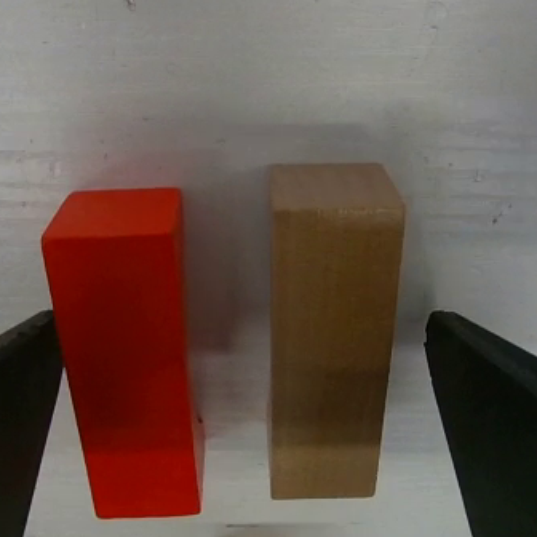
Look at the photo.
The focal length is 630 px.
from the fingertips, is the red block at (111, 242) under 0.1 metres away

Yes.

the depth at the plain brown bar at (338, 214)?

0.115 metres from the camera.

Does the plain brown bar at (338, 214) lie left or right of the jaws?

I'm going with right.

